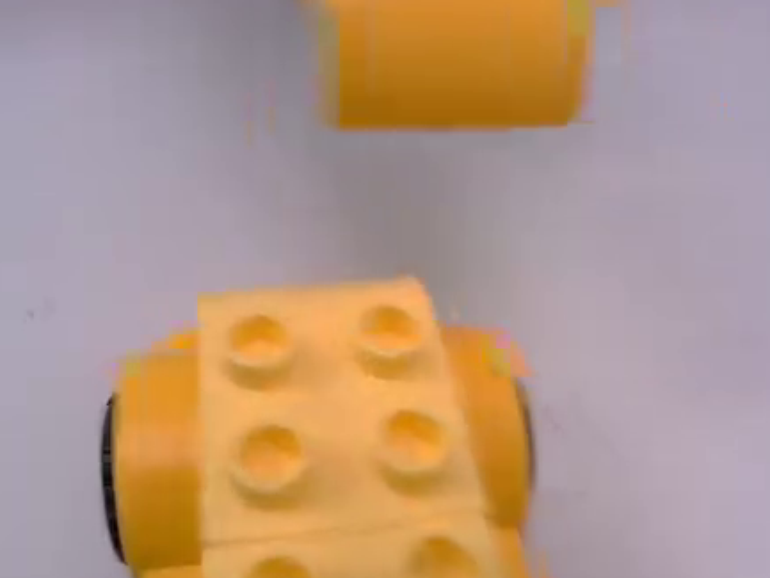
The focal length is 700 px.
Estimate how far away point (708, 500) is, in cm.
12.7
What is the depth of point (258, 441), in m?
0.083
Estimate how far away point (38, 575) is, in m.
0.111
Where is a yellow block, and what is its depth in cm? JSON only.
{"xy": [436, 38], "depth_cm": 8.5}
